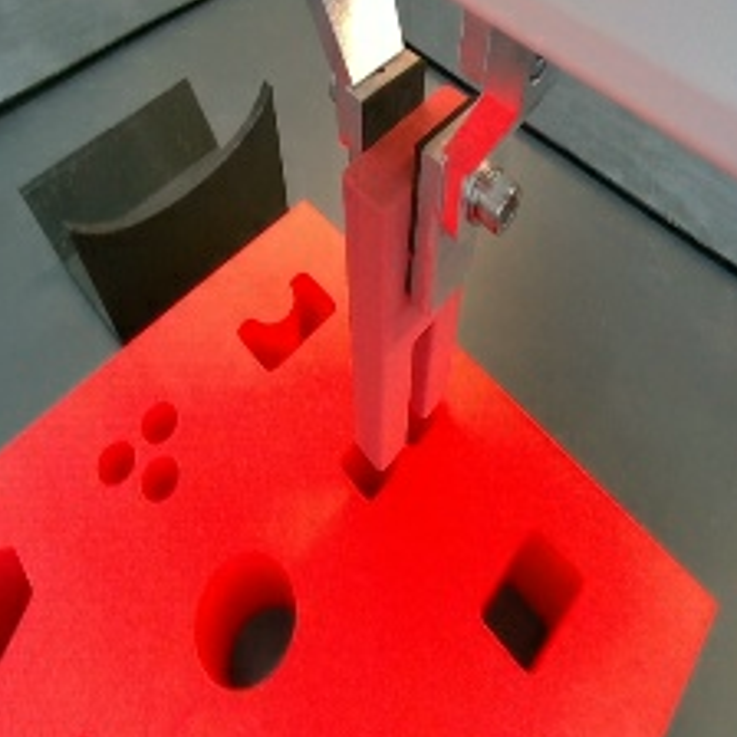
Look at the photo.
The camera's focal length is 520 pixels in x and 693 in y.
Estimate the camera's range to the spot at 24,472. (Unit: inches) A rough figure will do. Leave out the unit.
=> 8
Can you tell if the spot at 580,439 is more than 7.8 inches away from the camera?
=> Yes
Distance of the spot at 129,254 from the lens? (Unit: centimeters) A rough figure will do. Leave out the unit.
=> 26
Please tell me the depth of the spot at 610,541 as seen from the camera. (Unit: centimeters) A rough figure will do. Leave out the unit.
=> 19
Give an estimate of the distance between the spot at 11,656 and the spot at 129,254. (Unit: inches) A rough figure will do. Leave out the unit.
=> 6
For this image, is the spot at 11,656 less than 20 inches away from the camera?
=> Yes
